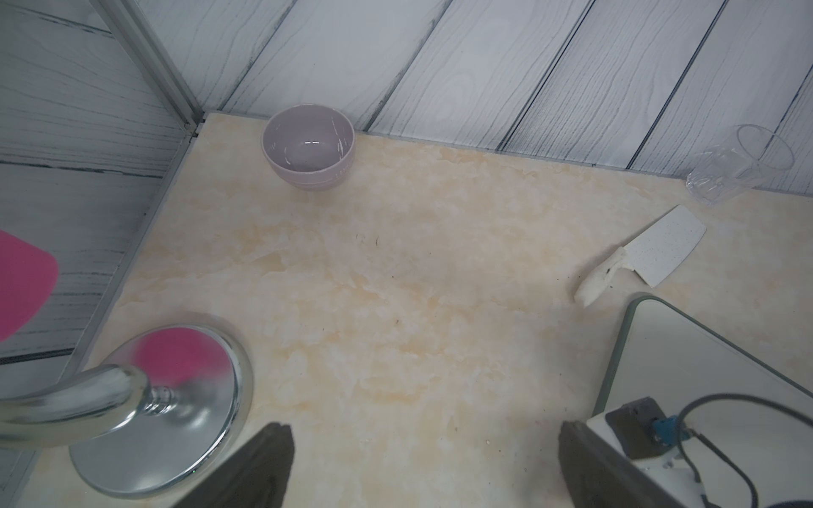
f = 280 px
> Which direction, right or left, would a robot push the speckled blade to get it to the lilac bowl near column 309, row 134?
Left
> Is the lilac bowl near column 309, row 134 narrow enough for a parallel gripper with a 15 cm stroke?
Yes
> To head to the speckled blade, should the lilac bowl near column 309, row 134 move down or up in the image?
Down
